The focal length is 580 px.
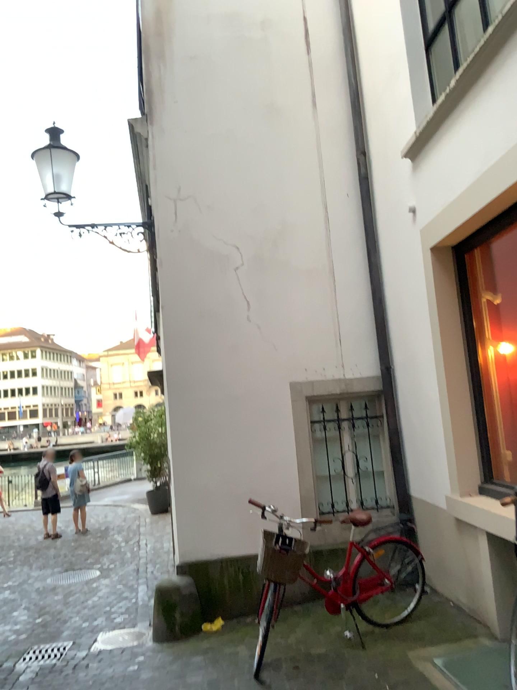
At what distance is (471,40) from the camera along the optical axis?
4.13 meters

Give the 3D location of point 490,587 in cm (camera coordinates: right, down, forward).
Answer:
(156, 168, 387)

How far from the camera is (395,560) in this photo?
4449 mm

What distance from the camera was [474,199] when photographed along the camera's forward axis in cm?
370

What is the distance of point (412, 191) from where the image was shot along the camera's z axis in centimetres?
472

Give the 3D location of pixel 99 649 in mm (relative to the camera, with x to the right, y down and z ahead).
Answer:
(-1230, 2432, 4496)

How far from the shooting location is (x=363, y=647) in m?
3.96

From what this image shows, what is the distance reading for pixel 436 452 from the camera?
468 cm

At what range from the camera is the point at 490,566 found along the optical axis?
388cm

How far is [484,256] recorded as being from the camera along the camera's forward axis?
14.7 ft

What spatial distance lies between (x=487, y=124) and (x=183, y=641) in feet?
14.0

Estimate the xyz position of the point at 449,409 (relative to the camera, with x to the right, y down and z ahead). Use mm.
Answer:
(1490, 559, 4465)

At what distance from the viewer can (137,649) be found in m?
4.44

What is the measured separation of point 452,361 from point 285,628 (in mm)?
2421
